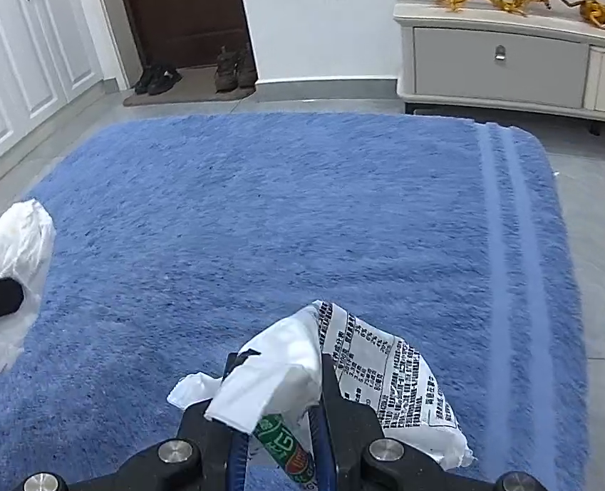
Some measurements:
### Any idea how far the blue rug near [285, 215] is from the low TV cabinet near [591, 73]?
My estimate is 131.8 centimetres.

### Any idea how far the point at [314, 167] is from the crumpled printed wrapper near [377, 379]?
My estimate is 30.8 centimetres.

### Any idea how far the point at [45, 129] is from the point at [139, 55]?
My estimate is 78.0 centimetres.

